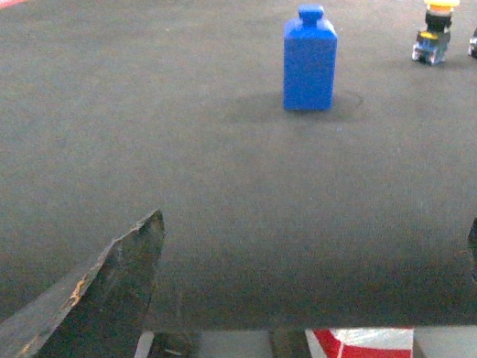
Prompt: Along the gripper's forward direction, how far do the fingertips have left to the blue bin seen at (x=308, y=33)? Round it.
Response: about 10 in

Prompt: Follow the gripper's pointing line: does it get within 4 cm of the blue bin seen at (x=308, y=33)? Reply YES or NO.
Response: YES

